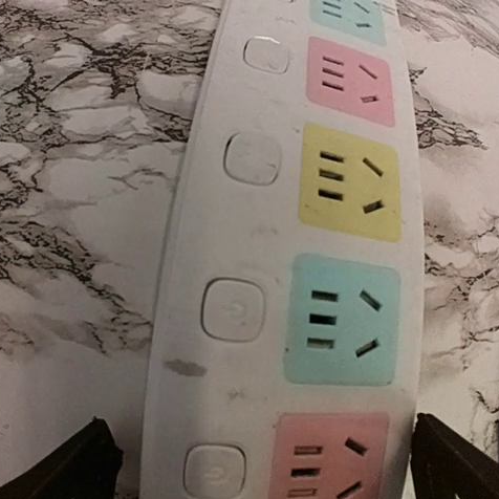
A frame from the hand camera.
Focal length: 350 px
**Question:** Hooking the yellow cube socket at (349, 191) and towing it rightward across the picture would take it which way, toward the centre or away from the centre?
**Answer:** away from the centre

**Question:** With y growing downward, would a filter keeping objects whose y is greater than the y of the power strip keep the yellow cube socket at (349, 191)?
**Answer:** no

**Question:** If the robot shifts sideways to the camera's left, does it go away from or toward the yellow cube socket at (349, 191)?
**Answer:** away from

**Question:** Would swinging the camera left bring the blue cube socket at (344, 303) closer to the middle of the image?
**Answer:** no

